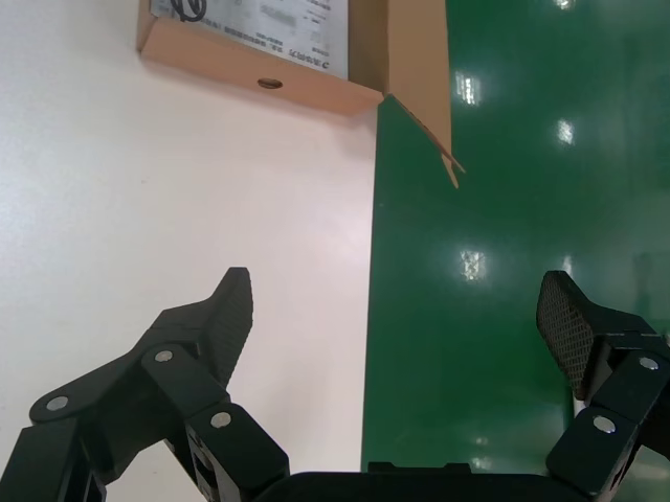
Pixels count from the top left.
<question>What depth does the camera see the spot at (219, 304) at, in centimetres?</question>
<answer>12.4 centimetres</answer>
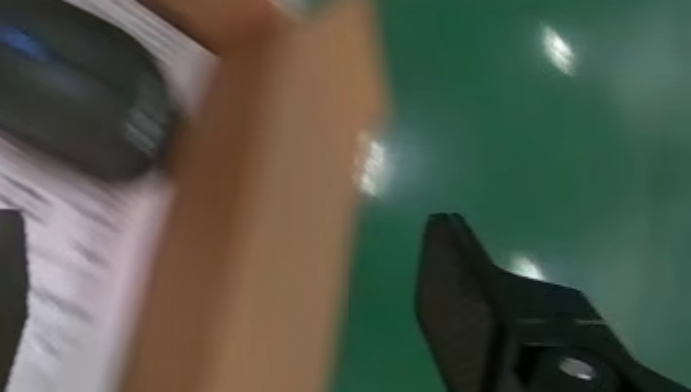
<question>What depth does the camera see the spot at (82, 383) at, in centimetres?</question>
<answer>29.4 centimetres</answer>
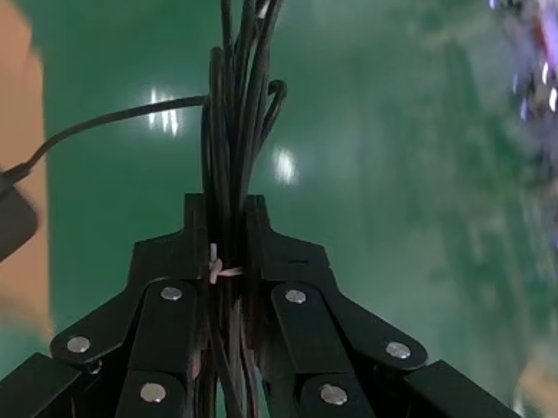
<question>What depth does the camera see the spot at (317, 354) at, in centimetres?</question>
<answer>9.9 centimetres</answer>
